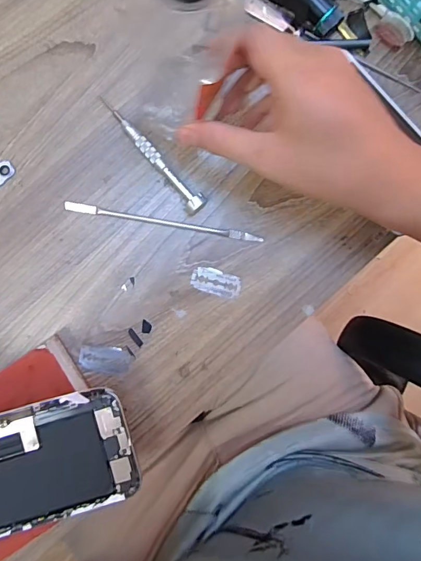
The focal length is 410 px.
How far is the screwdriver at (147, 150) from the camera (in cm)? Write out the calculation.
Edge pixels: (105, 100), (198, 212)
Real span parallel to the image plane: about 12.4 cm
Span in the image = sqrt((198 - 105)^2 + (212 - 100)^2) = 146 px
Depth = focal length * real span / span in the image = 410 * 12.4 / 146 = 34.8 cm
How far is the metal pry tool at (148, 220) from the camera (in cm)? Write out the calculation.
Edge pixels: (63, 205), (262, 239)
Real span parallel to the image plane: about 17.3 cm
Span in the image = sqrt((262 - 63)^2 + (239 - 205)^2) = 202 px
Depth = focal length * real span / span in the image = 410 * 17.3 / 202 = 35.1 cm
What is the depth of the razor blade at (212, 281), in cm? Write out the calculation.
Edge pixels: (190, 274), (240, 291)
Real span parallel to the image plane: about 4.5 cm
Span in the image = sqrt((240 - 190)^2 + (291 - 274)^2) = 53 px
Depth = focal length * real span / span in the image = 410 * 4.5 / 53 = 34.8 cm
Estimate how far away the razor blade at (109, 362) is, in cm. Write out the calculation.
Edge pixels: (77, 358), (133, 361)
Real span parallel to the image plane: about 4.7 cm
Span in the image = sqrt((133 - 77)^2 + (361 - 358)^2) = 56 px
Depth = focal length * real span / span in the image = 410 * 4.7 / 56 = 34.4 cm
